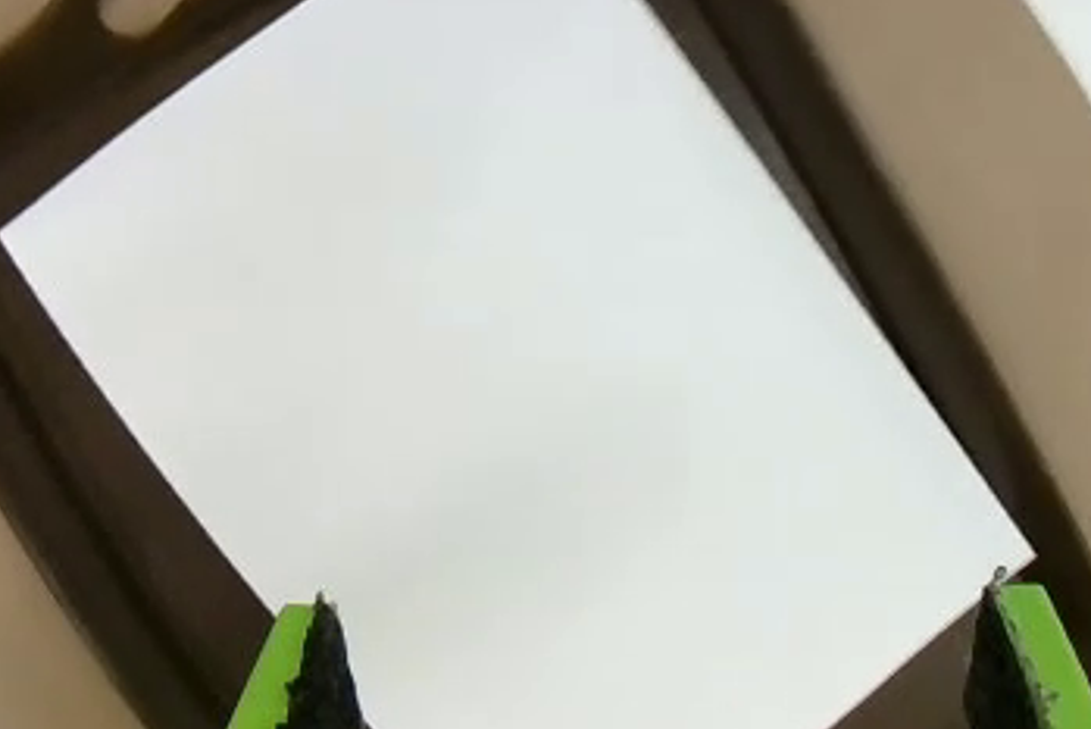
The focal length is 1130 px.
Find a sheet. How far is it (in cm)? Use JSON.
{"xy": [445, 295], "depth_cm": 34.6}
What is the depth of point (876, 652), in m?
0.372
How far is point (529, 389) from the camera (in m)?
0.350
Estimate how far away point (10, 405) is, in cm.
31.6
